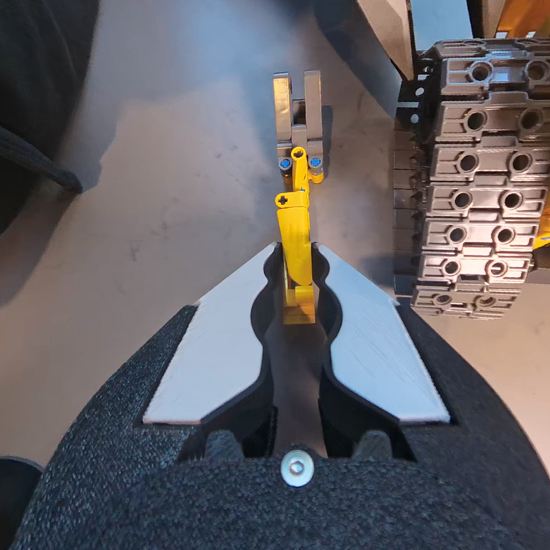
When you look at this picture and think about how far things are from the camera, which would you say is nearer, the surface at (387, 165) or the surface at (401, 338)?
surface at (401, 338)
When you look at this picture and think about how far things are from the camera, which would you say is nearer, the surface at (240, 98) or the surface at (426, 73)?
surface at (426, 73)
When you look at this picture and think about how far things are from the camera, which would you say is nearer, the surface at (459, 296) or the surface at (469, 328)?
surface at (459, 296)
